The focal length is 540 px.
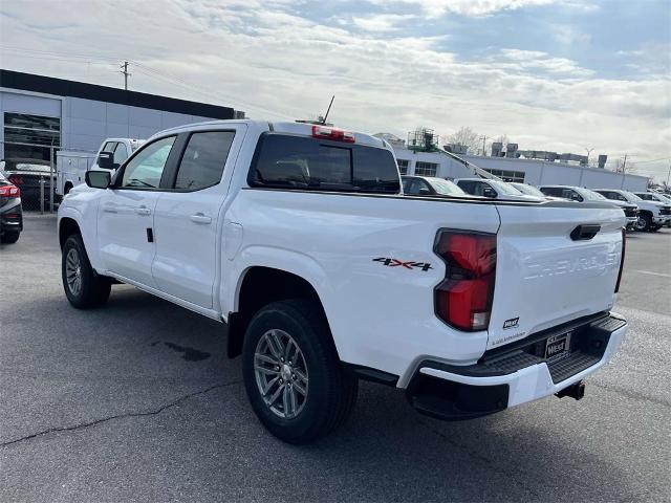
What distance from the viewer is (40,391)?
3.80m

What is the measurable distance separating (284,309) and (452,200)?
1.22 m

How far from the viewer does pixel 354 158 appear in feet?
14.8

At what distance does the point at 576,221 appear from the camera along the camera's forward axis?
2883 millimetres

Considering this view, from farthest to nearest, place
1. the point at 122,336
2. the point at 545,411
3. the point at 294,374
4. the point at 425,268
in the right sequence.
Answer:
the point at 122,336, the point at 545,411, the point at 294,374, the point at 425,268

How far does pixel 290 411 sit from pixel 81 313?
11.6 ft

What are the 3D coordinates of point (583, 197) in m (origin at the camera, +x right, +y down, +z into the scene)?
(9.48, -2.06, 20.52)

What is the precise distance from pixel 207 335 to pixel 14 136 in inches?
1031

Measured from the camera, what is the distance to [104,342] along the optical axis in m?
4.91

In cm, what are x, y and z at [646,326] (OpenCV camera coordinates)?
(383, 92, 661)

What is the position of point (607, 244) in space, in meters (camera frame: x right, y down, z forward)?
(1.65, -0.04, 3.25)

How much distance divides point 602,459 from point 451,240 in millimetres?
1939

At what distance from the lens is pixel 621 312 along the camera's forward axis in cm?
728

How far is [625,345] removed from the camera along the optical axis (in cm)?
570

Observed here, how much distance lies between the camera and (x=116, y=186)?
5.12 m

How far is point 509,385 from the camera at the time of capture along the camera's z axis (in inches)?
98.0

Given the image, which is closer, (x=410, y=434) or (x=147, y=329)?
(x=410, y=434)

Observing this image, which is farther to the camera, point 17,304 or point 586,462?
point 17,304

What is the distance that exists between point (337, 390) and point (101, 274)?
11.1 feet

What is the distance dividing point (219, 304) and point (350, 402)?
1239 millimetres

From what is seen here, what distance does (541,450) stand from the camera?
340 cm

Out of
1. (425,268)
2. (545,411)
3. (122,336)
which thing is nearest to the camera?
(425,268)

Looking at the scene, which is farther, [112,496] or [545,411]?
[545,411]
